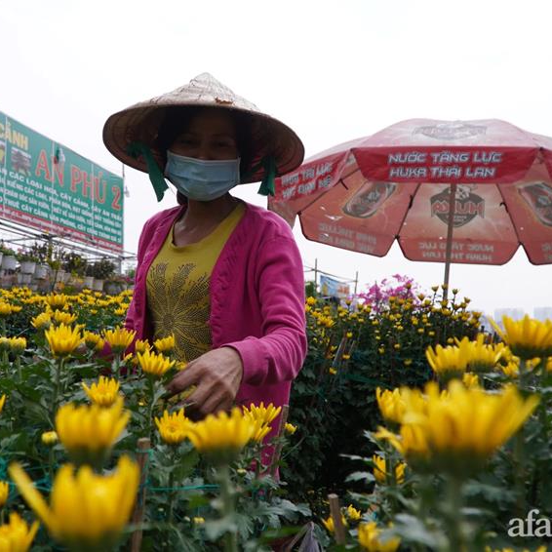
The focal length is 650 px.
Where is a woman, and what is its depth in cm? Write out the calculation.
Position in the image: (216, 246)
Edge pixels: (190, 82), (243, 404)
Apparent size = √((243 − 190)² + (404 − 82)²) = 326 px
Real size ≈ 67.2 cm
Depth = focal length × real size ÷ apparent size = 650 × 67.2 ÷ 326 = 134.0 cm
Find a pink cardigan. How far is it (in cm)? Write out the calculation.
Position in the image: (244, 299)
Edge pixels: (177, 208), (296, 374)
Apparent size = √((296 − 177)² + (374 − 208)²) = 204 px
Real size ≈ 39.9 cm
Depth = focal length × real size ÷ apparent size = 650 × 39.9 ÷ 204 = 127.1 cm
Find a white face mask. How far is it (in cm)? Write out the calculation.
Position in the image: (202, 176)
Edge pixels: (166, 172), (240, 179)
Apparent size = √((240 − 166)² + (179 − 172)²) = 74 px
Real size ≈ 15.7 cm
Depth = focal length × real size ÷ apparent size = 650 × 15.7 ÷ 74 = 137.9 cm
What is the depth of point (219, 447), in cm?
58.1
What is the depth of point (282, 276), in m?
1.213
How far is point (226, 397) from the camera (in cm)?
90.3
